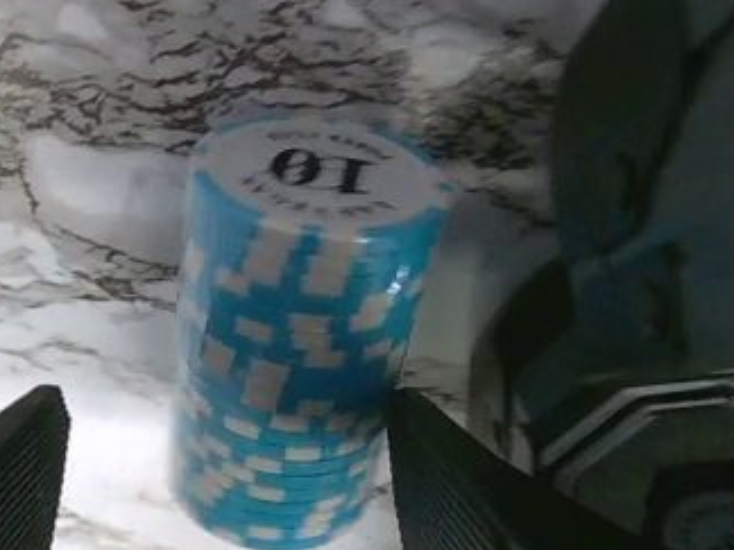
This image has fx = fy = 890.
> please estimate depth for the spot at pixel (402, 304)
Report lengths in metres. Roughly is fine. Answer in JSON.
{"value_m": 0.13}
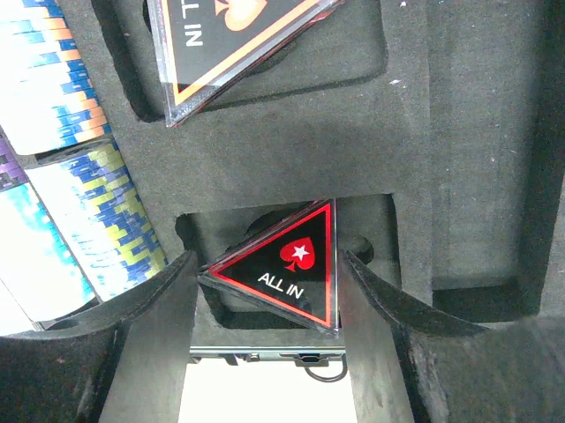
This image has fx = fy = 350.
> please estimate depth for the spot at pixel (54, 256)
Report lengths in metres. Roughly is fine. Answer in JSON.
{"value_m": 0.16}
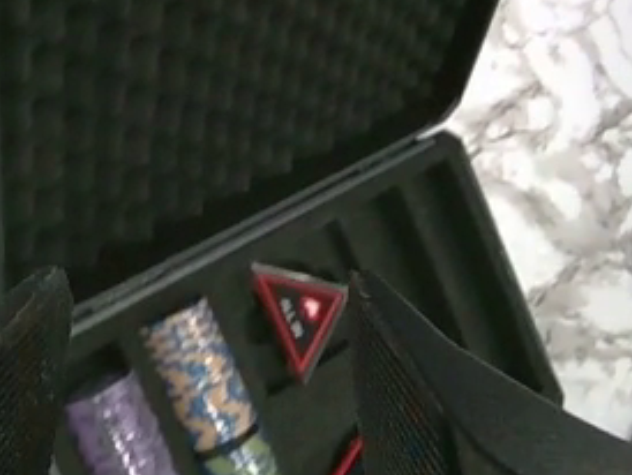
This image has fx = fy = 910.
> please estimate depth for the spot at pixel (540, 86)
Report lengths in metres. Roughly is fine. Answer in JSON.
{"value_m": 0.74}
